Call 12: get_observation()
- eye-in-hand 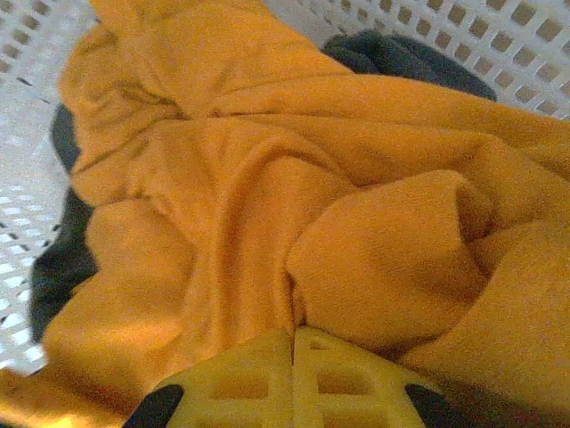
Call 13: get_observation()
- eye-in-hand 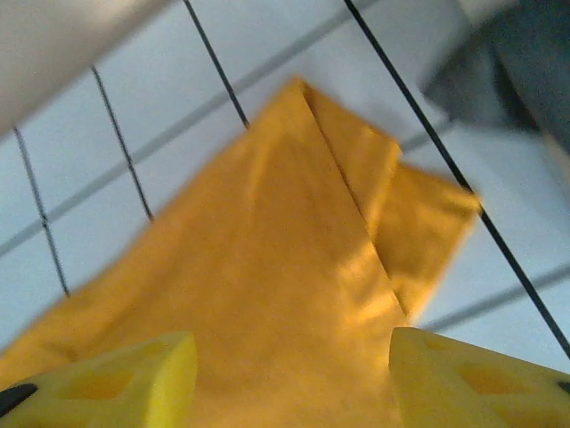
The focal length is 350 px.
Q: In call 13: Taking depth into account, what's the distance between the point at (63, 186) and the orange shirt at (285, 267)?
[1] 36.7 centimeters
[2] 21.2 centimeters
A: 2
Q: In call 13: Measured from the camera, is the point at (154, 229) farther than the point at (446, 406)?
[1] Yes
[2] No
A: 1
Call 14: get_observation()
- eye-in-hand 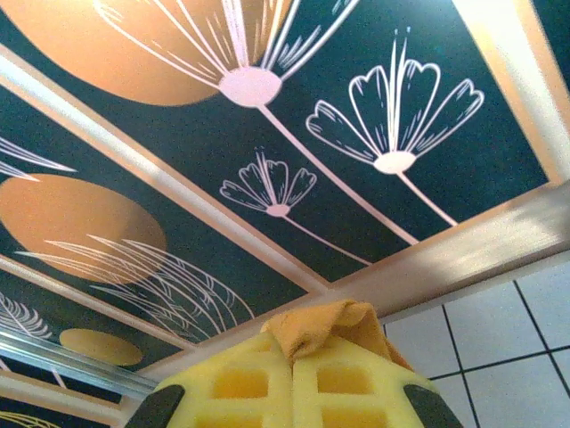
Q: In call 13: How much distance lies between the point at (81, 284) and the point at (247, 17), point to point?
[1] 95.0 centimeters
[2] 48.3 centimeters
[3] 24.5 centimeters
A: 3
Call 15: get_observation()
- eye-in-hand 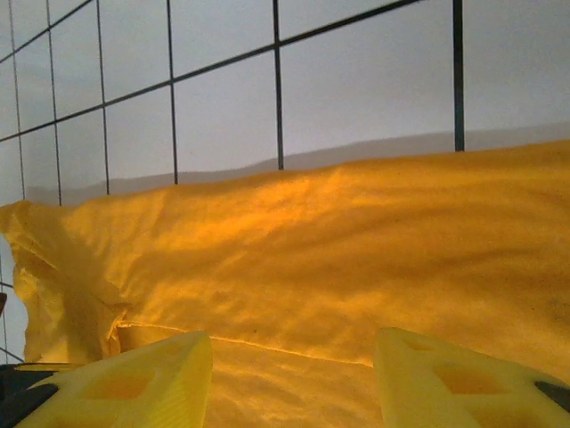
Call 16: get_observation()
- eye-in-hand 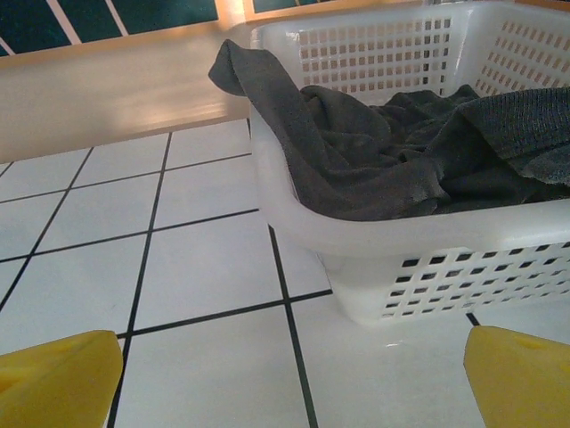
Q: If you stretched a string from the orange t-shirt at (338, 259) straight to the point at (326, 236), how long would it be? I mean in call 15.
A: 1.4 centimeters.
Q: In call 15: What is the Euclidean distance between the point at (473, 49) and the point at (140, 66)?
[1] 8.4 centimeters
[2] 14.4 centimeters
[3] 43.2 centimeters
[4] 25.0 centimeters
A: 4
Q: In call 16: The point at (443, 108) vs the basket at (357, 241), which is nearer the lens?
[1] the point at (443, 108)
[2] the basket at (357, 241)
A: 2
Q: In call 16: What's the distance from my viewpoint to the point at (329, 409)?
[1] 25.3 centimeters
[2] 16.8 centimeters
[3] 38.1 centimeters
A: 2
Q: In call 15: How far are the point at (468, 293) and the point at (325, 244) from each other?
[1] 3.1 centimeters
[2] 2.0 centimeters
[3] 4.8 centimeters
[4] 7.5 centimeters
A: 4
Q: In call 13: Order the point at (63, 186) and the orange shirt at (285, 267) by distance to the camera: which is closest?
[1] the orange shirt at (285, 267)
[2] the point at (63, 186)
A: 1
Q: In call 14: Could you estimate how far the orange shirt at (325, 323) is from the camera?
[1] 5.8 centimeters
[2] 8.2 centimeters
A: 2
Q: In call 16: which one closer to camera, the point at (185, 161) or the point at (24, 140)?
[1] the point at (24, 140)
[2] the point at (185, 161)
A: 2
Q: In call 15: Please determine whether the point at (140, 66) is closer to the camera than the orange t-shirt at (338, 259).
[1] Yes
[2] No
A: 2
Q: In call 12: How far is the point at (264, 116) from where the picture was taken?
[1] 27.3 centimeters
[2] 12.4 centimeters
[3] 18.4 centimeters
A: 2
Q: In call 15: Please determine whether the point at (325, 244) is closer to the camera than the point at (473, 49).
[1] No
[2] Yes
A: 1
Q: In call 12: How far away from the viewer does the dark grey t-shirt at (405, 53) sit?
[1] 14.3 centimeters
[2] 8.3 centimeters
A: 1
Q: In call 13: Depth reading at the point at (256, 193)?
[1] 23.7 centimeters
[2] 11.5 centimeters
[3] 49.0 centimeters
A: 1
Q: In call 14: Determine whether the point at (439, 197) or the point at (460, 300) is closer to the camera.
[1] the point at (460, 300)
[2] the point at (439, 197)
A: 2
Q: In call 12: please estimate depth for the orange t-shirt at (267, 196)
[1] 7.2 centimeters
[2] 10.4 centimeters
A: 2
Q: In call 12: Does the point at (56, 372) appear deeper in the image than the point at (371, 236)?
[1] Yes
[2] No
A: 1
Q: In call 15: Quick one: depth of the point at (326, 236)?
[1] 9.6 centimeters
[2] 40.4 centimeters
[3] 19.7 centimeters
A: 3
